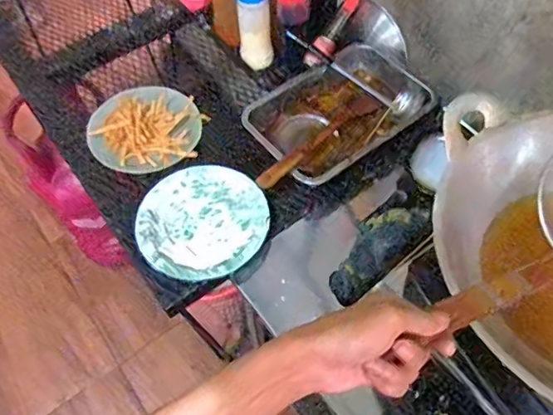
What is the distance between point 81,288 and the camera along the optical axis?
1.68 metres

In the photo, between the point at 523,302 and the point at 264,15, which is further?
the point at 264,15

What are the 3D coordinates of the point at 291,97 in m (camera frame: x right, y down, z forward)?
(0.029, -0.210, 0.984)

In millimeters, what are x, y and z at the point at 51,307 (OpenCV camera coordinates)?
(-744, 332, 1707)

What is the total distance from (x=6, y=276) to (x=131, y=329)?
44.7 cm

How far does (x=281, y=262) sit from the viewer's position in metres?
0.93

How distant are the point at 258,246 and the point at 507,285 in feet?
1.21

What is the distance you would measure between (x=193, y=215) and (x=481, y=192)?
0.48m

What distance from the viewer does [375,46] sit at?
1.03 metres

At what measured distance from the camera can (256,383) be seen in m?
0.38

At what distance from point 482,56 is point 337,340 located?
635mm

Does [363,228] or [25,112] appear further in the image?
[25,112]

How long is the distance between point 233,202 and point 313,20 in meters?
0.43

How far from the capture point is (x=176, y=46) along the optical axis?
1.15 metres

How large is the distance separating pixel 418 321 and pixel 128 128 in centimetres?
72.0

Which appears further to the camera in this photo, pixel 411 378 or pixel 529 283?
pixel 529 283

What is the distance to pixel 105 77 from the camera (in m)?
1.12

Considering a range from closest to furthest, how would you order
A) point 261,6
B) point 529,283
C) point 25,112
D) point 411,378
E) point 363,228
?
point 411,378, point 529,283, point 363,228, point 261,6, point 25,112

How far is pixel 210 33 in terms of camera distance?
113.6cm

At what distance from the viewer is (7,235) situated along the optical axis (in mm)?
1672

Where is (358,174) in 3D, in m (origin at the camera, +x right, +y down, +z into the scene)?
(0.143, -0.058, 0.904)

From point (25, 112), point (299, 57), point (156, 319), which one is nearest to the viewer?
point (299, 57)

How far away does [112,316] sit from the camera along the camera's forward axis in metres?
1.68
